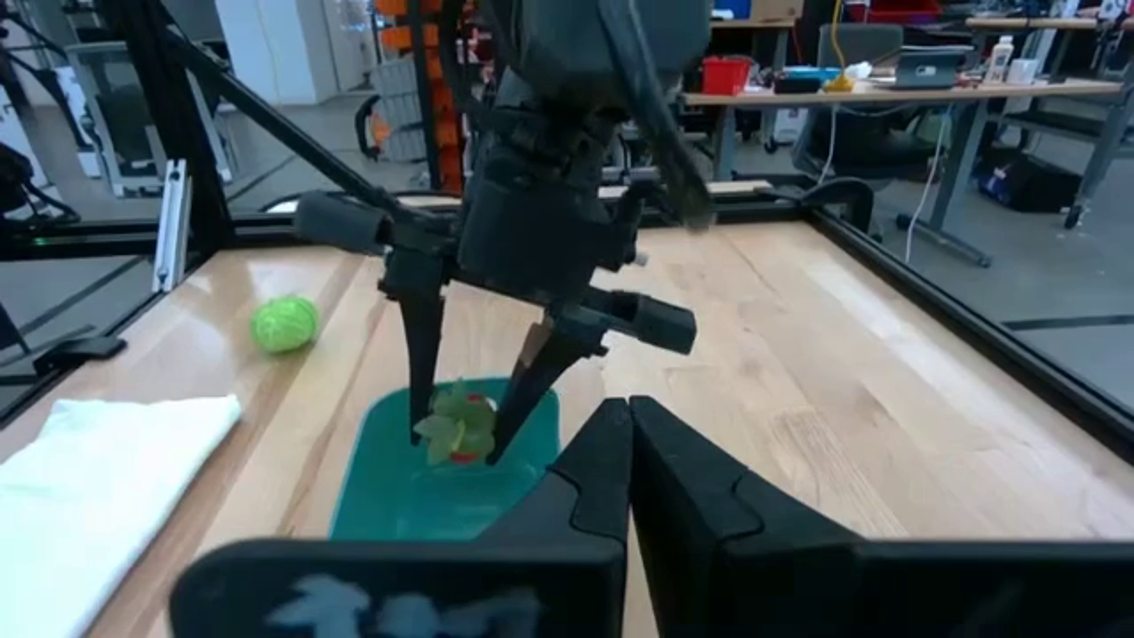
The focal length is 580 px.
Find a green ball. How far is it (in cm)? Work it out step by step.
Location: (286, 319)
Endpoints: (284, 298), (284, 351)
Apparent span = 351 − 298 = 53 px
Actual span ≈ 4.4 cm
Distance = focal length × actual span ÷ apparent span = 580 × 4.4 ÷ 53 = 48.2 cm
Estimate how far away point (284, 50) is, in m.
4.840
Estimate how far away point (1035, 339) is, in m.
2.155
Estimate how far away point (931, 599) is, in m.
0.035
